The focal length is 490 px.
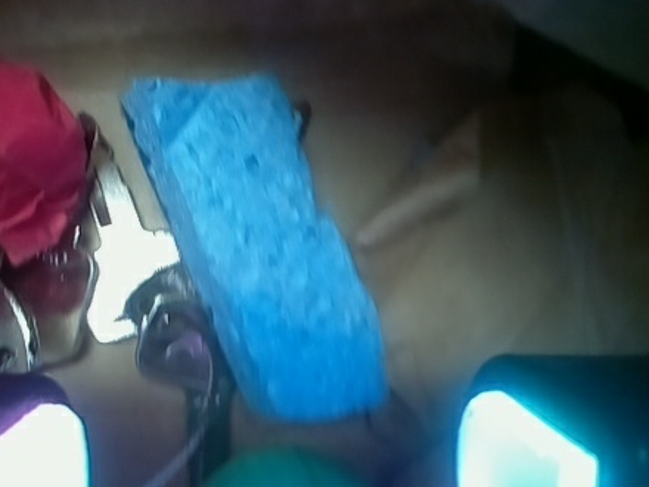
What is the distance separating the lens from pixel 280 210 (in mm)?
88

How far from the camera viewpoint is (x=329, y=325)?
0.291 ft

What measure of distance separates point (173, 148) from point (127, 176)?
0.086 feet

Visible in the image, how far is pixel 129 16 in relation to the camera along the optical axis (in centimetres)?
9.9

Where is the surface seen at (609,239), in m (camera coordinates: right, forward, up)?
(0.062, 0.112, 0.001)

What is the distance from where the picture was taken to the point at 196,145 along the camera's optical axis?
0.084 m

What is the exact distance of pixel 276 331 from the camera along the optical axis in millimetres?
85

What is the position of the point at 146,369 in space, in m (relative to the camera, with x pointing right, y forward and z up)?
(-0.037, 0.099, -0.027)

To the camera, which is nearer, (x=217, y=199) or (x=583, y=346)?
(x=217, y=199)

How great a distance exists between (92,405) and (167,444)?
0.018 meters

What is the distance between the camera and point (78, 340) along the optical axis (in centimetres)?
9.7

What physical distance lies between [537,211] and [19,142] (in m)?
0.107

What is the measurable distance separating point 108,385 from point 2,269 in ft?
0.110

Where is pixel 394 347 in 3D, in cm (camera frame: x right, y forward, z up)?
(1.5, 10.9, -2.3)

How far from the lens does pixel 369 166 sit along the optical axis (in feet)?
0.361

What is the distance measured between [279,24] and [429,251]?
6.1cm

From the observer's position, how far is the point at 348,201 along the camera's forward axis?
108mm

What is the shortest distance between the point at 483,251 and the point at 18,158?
0.096m

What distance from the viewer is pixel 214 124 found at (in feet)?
0.280
